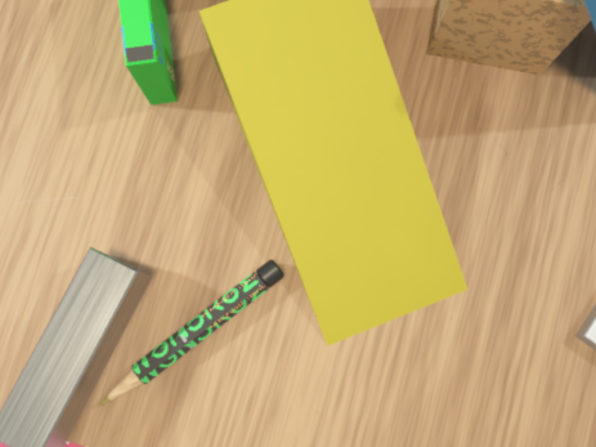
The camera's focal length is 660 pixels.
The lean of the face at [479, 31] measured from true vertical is 0°.
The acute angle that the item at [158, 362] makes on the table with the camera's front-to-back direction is 52°.
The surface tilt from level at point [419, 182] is 17°.
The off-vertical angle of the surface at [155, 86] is 0°.
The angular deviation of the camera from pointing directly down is 10°.
